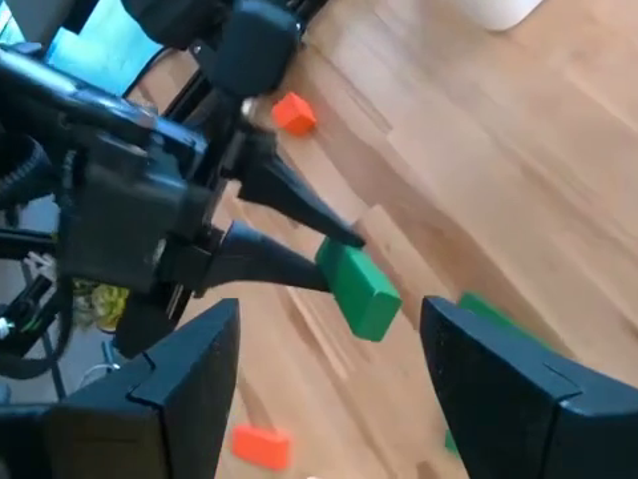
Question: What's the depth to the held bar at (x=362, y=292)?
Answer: about 0.178 metres

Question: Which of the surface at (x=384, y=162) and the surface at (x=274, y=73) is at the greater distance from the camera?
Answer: the surface at (x=384, y=162)

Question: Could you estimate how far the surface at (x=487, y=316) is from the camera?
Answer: about 0.359 metres

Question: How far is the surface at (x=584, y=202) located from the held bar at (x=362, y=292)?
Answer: about 0.248 metres

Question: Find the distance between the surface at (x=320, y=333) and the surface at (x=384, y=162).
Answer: about 0.179 metres

